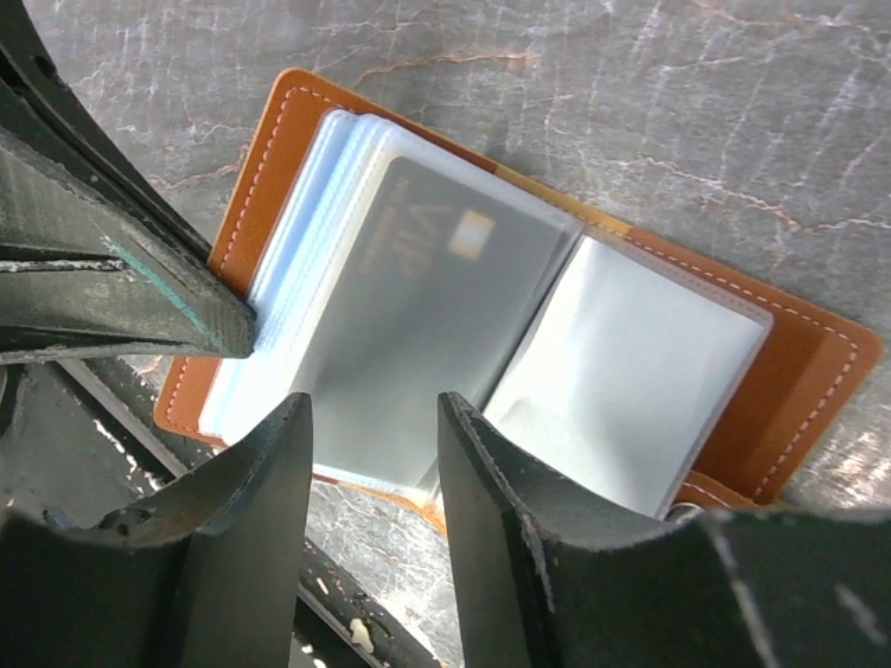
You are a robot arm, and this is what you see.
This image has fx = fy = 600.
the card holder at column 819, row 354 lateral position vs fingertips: right 9.6cm
